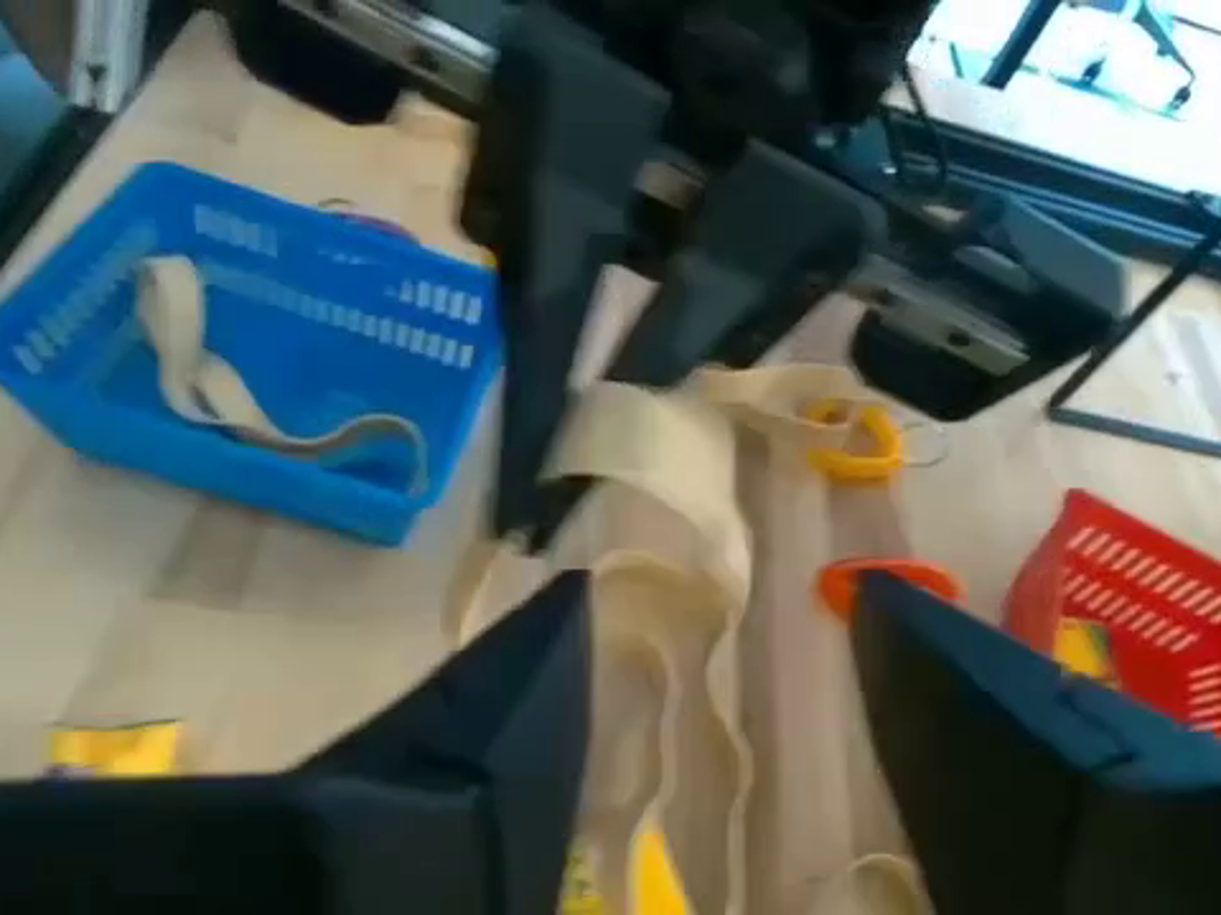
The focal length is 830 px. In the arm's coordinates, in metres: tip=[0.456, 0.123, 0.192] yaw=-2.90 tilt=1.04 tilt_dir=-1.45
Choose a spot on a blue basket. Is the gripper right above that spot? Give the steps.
Blue basket: at (352, 318)
Spot straight below the gripper: (562, 891)
Gap right in the image ≈ -0.111 m
Gap up in the image ≈ 0.210 m
Image right, in the arm's axes = (cos(yaw), sin(yaw)) = (cos(-2.90), sin(-2.90)) = (-0.971, -0.239)
Image up, in the arm's axes = (-sin(yaw), cos(yaw)) = (0.239, -0.971)
Move = gap right × image right + gap up × image up = -0.111 × (-0.971, -0.239) + 0.210 × (0.239, -0.971) = (0.158, -0.177) m
New position = tip + move = (0.456, 0.123) + (0.158, -0.177) = (0.614, -0.054) m
Length of the move = √(0.158² + (-0.177)²) = 0.237 m
Lined up (within 0.02 m)? 0.237 ≥ 0.02, so no
